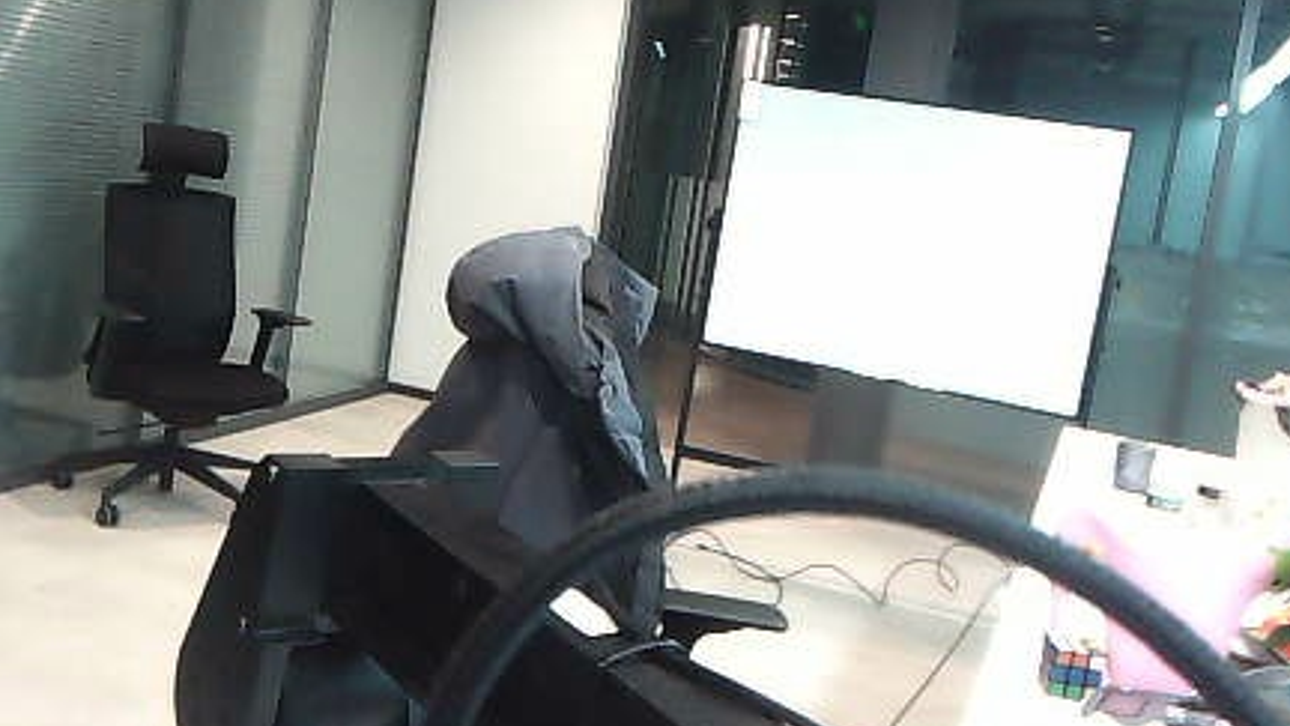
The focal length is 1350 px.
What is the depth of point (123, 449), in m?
3.738
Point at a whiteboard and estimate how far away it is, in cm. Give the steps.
Position in the image: (924, 246)
Opposite edges: (723, 213), (1104, 274)
Apparent size = sqrt((1104 - 723)^2 + (274 - 213)^2) = 386 px
Physical size: about 81.0 cm
Depth = focal length * physical size / apparent size = 1350 * 81.0 / 386 = 283.3 cm
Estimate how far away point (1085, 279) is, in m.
2.851
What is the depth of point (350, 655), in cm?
45.5
